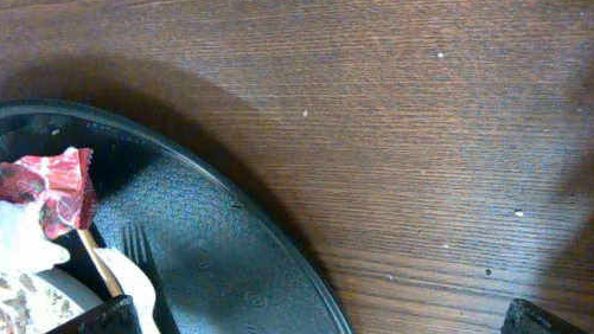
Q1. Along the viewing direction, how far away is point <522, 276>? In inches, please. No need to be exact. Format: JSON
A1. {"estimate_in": 7}

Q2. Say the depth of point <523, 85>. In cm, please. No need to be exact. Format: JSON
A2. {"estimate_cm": 15}

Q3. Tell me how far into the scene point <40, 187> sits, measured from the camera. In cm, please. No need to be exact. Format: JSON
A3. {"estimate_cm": 24}

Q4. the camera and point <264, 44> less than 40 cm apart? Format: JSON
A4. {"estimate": true}

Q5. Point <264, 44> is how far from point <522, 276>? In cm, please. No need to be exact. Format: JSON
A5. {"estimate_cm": 16}

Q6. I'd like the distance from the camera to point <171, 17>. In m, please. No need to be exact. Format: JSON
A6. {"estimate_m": 0.20}

